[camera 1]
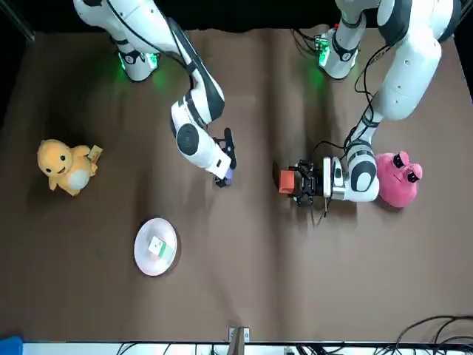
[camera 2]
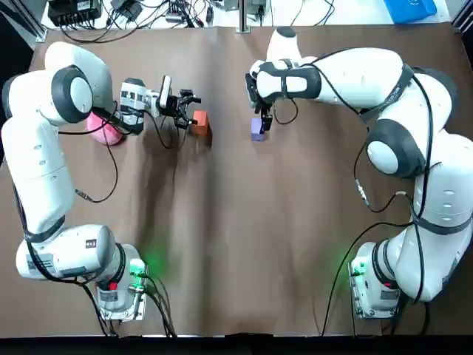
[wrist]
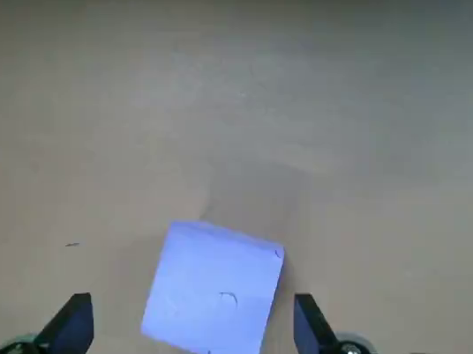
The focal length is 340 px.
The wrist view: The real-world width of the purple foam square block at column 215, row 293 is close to 2.4 inches.
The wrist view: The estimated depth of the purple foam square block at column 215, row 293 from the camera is 6.8 inches.
